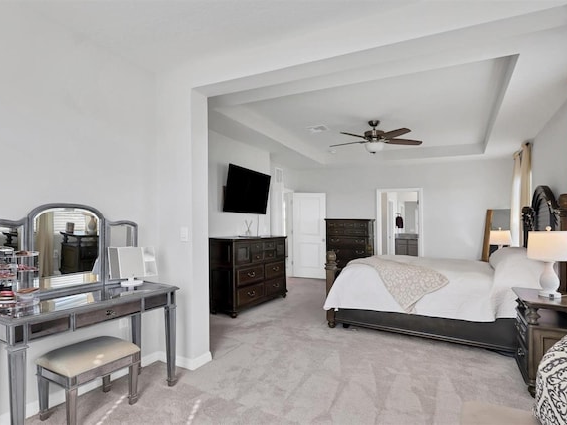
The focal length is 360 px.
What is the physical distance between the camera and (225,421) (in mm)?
2256

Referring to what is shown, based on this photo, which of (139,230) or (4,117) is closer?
(4,117)

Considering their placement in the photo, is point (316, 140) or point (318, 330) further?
point (316, 140)

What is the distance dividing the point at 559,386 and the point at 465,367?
6.35ft

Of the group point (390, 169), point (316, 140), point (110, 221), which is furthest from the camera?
point (390, 169)

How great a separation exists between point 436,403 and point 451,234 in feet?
16.8

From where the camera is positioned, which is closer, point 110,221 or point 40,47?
point 40,47

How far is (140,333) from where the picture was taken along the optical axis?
2988 mm

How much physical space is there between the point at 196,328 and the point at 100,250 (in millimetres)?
1043

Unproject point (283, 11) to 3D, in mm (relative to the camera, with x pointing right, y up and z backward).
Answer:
(-2, 1300, -2299)

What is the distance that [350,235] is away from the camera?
7433 mm

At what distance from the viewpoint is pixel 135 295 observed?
249 centimetres

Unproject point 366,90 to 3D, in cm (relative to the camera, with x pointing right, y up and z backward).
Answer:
(92, 134, -389)

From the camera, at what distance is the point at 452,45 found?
234 cm

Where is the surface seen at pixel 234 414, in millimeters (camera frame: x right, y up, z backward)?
(-322, -1323, -2333)

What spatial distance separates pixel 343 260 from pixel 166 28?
5.85 metres

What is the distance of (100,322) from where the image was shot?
7.47 feet

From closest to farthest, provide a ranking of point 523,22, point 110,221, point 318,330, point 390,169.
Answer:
point 523,22 → point 110,221 → point 318,330 → point 390,169

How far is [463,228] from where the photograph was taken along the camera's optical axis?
6887 mm

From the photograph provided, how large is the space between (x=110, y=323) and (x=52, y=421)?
740mm

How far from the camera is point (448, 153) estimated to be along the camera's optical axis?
6.45 m

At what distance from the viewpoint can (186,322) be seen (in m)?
3.13

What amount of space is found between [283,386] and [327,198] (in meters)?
5.70
